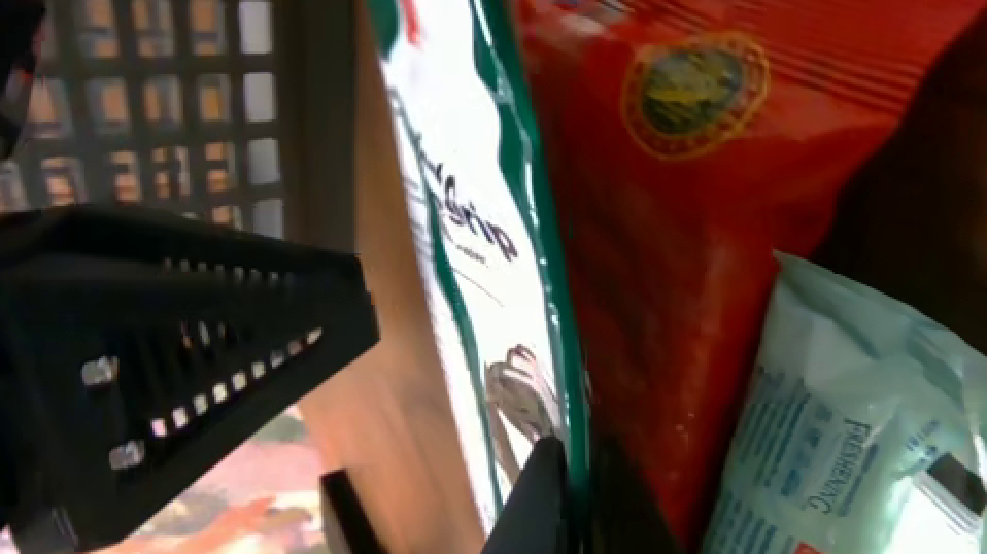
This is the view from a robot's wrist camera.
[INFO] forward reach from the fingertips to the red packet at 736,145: 4 cm.
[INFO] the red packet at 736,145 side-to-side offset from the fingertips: 3 cm to the right.
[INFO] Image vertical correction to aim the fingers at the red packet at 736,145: Up.
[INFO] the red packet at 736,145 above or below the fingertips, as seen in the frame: Above.
